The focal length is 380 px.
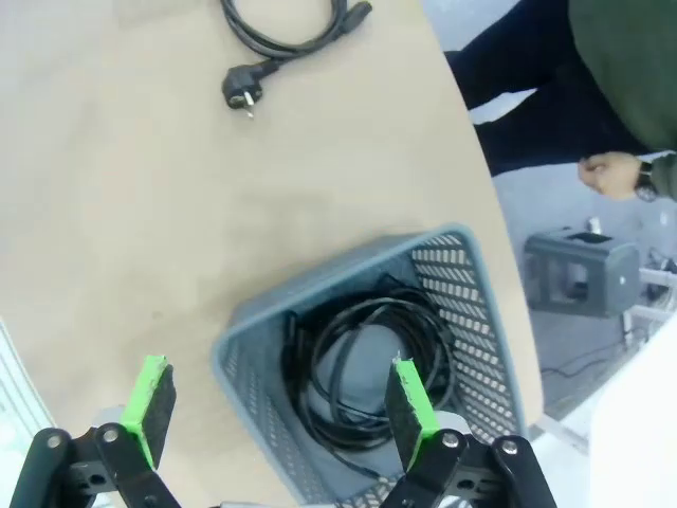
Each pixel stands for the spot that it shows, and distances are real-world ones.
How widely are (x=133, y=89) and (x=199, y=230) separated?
166 millimetres

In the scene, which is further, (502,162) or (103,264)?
(502,162)

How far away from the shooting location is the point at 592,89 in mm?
489

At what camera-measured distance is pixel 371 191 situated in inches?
15.76

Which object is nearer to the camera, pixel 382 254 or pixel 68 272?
pixel 382 254

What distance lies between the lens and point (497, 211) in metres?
0.444

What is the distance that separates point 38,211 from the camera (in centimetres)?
31.3

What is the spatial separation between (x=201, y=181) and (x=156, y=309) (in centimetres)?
13.6

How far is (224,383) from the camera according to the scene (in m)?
0.256

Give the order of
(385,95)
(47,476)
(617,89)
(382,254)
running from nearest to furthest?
(47,476) → (382,254) → (385,95) → (617,89)

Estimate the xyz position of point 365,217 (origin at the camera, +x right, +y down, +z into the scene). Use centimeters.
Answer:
(2.8, -4.9, 40.2)

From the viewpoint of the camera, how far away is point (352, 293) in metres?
0.396

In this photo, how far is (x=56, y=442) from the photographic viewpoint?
7.0cm

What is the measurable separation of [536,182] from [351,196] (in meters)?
1.365

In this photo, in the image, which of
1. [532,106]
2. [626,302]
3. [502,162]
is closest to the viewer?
[532,106]

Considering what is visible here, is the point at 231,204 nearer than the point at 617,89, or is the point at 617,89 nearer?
the point at 231,204

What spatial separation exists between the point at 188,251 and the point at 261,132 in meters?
0.138

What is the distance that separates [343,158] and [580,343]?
1779 millimetres

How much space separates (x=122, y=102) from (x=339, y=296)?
305 mm

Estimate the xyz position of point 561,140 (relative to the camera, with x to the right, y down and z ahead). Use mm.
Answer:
(437, -243, 644)

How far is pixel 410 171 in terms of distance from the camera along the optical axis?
409 millimetres

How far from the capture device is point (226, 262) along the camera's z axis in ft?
1.215

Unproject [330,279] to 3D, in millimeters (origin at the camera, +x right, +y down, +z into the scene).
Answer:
(-6, 11, 270)
